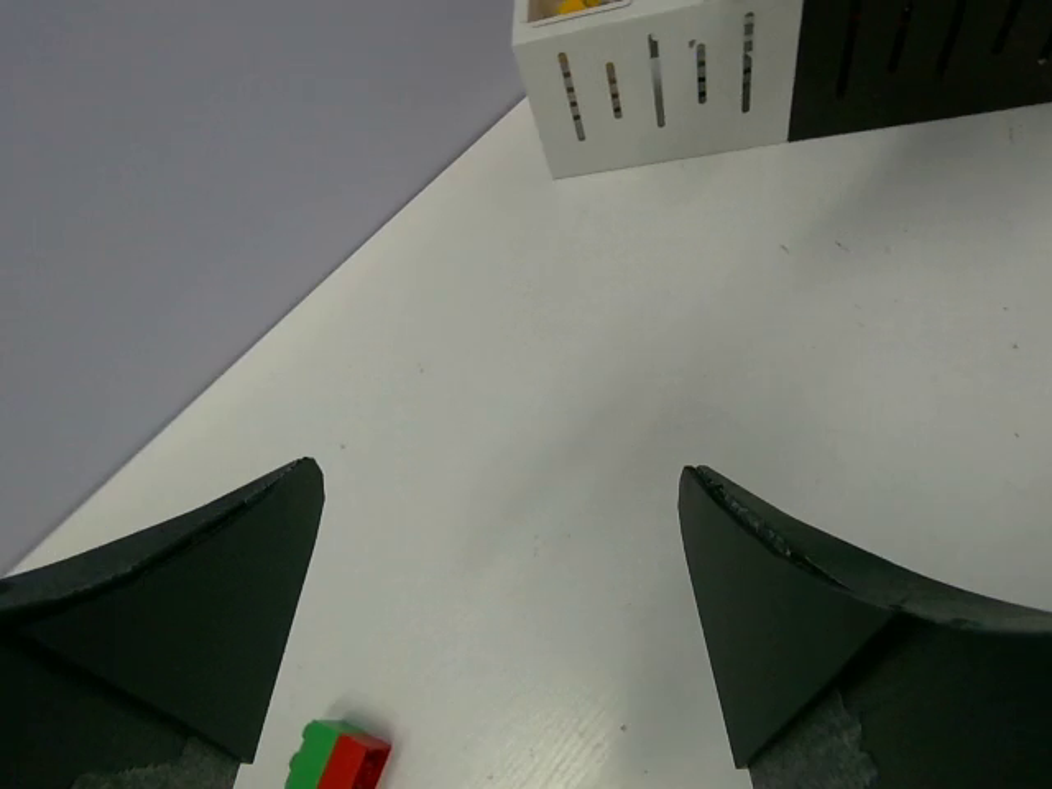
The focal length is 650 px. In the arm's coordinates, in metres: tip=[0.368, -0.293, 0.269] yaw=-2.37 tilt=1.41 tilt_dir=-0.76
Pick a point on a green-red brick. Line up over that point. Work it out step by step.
Green-red brick: pixel (342, 761)
Where the gripper would land: (633, 649)
Gap right in the image ≈ -0.156 m
Gap up in the image ≈ -0.057 m
Image right, in the arm's axes = (cos(yaw), sin(yaw)) = (cos(-2.37), sin(-2.37)) = (-0.717, -0.697)
Image up, in the arm's axes = (-sin(yaw), cos(yaw)) = (0.697, -0.717)
Move = gap right × image right + gap up × image up = -0.156 × (-0.717, -0.697) + (-0.057) × (0.697, -0.717) = (0.072, 0.150) m
New position = tip + move = (0.368, -0.293) + (0.072, 0.150) = (0.440, -0.143) m
Distance to move = √(0.072² + 0.150²) = 0.166 m
Already lined up (within 0.02 m)? 0.166 ≥ 0.02, so no
